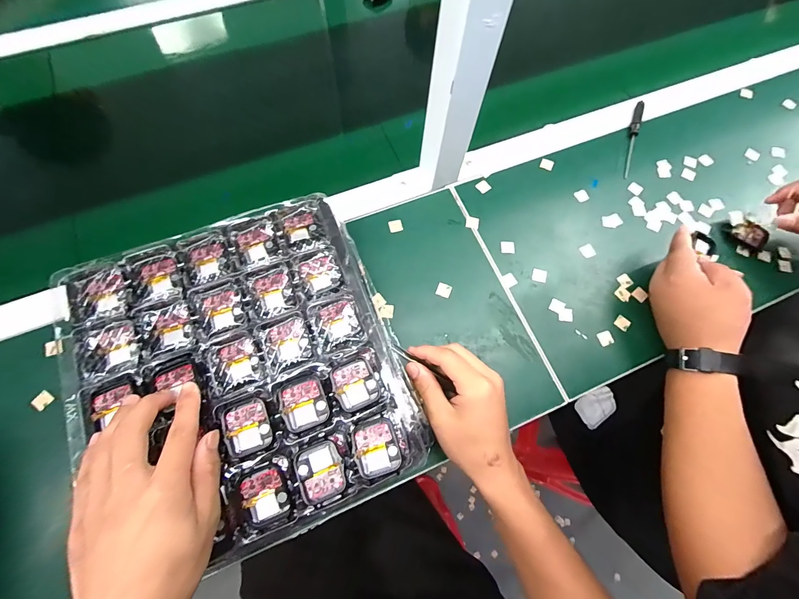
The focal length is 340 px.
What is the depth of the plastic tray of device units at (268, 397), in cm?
31.1
